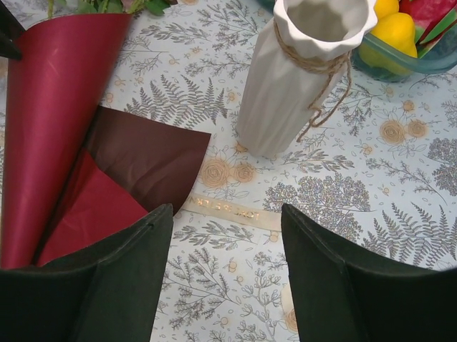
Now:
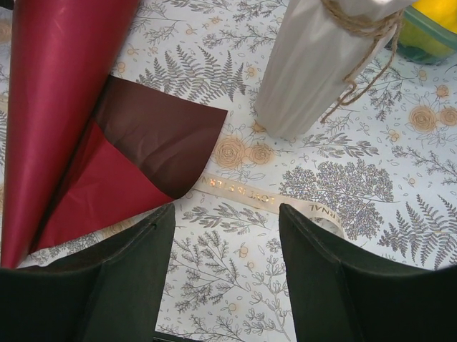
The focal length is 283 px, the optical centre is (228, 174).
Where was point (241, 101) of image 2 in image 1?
[223, 124]
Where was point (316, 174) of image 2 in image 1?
[297, 189]
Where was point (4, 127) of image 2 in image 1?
[1, 161]
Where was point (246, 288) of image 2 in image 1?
[237, 301]
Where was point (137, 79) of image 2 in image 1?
[125, 108]
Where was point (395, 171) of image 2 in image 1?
[370, 182]
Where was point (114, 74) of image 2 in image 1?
[103, 105]
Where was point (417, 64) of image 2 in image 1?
[384, 82]
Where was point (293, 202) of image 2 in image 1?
[276, 216]
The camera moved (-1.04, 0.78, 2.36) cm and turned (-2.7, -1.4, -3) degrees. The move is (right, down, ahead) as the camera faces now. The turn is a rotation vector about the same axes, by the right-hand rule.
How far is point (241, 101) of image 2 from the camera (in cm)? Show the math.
In image 1: (223, 124)
Lens distortion: small
Without the rotation = (223, 124) rotated by (2.7, 1.4, 3) degrees = (233, 110)
Parallax in y = 110 − 101 = 9 px, too small to triangulate
Depth by eye ≈ 38.8 cm
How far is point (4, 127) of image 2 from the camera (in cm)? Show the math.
In image 1: (1, 161)
Lens distortion: small
Without the rotation = (1, 161) rotated by (2.7, 1.4, 3) degrees = (13, 136)
Parallax in x = 13 − 4 = 9 px, too small to triangulate
Depth by eye ≈ 36.9 cm
